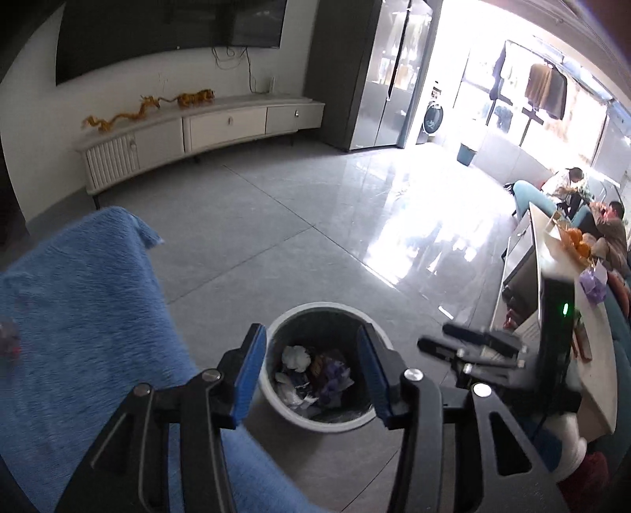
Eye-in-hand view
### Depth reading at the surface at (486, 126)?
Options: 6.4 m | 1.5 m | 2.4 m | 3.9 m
2.4 m

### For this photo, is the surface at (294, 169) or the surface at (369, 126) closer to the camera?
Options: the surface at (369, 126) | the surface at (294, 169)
the surface at (294, 169)

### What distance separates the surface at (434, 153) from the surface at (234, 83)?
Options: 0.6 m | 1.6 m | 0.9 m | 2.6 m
2.6 m

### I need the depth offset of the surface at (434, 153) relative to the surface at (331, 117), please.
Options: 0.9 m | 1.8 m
0.9 m

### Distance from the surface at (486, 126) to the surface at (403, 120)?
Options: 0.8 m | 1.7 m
1.7 m

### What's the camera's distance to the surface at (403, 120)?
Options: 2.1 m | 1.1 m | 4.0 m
2.1 m

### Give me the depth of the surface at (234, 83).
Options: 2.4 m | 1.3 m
1.3 m

